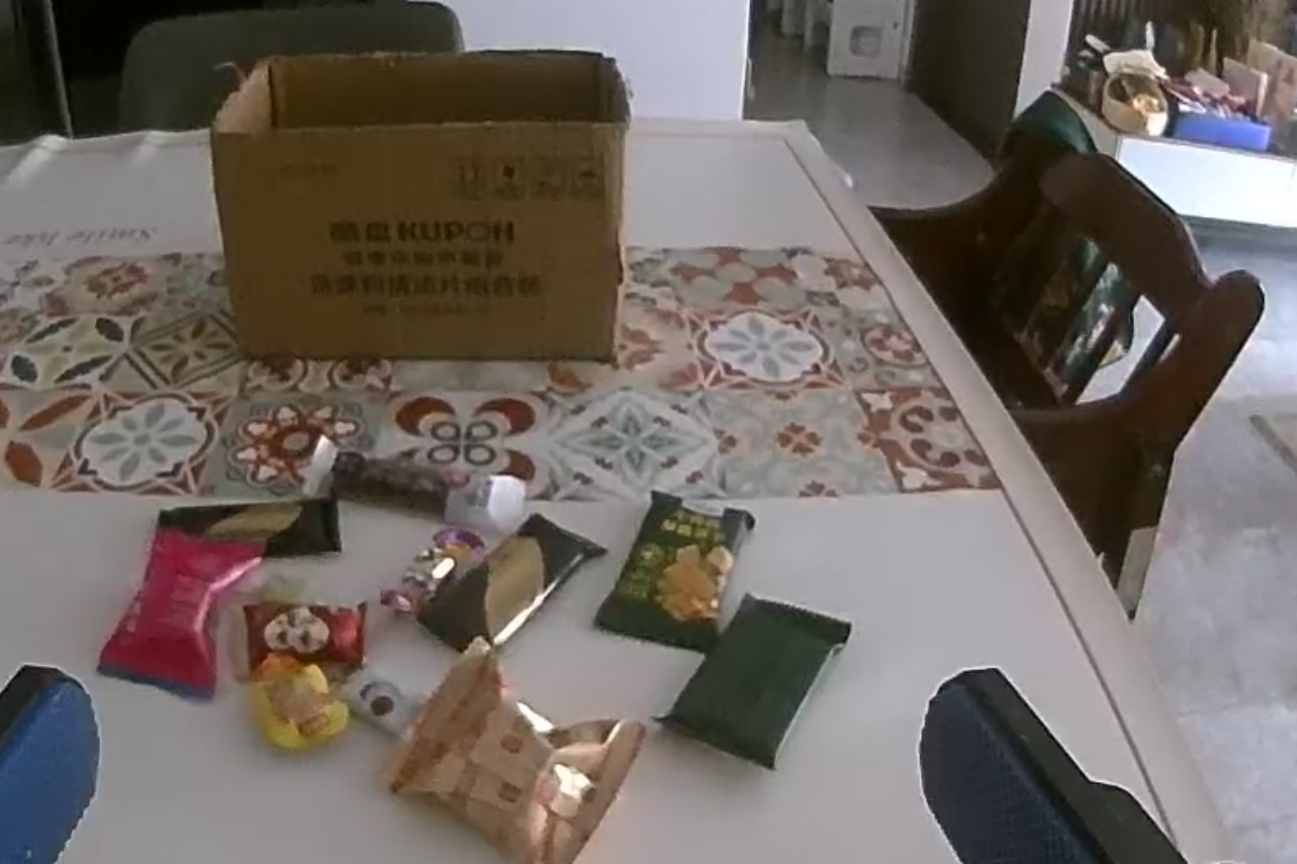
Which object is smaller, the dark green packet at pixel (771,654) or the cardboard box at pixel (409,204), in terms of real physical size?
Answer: The dark green packet
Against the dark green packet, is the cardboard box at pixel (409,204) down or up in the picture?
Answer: Up
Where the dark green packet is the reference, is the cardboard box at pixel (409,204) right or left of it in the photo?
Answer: Left
